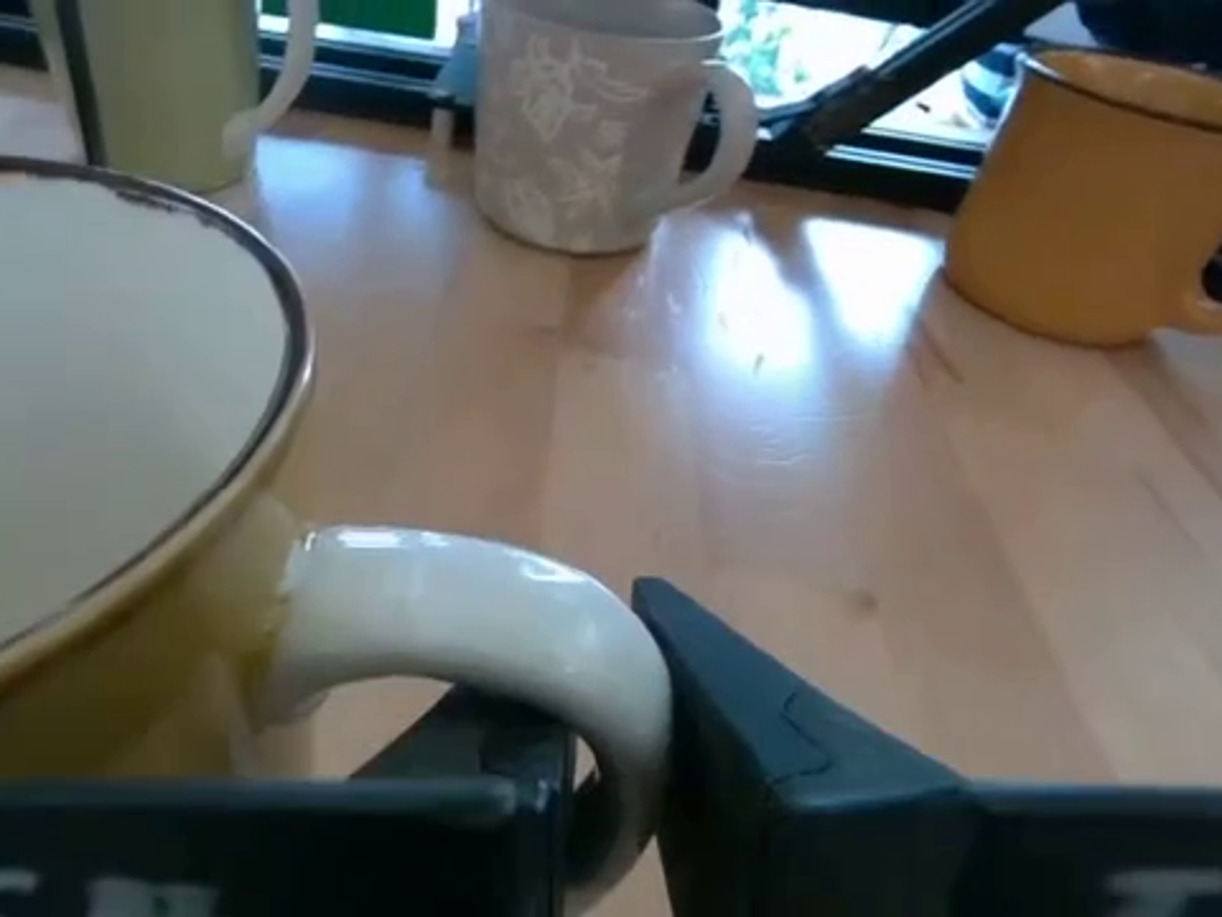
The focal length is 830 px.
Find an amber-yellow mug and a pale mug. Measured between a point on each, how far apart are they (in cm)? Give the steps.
Amber-yellow mug: at (1144, 151), depth: about 31.2 cm
Pale mug: at (154, 59), depth: about 32.0 cm
Offset in the image plane: about 38.5 cm
Depth offset = 32.0 - 31.2 = 0.8 cm
Distance = sqrt(offset in the image plane^2 + depth offset^2) = sqrt(38.5^2 + 0.8^2) = 38.5 cm
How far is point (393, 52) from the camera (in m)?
0.495
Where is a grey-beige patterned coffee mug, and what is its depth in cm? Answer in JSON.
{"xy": [602, 72], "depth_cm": 30.9}
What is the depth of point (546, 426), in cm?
27.0
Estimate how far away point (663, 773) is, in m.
0.080
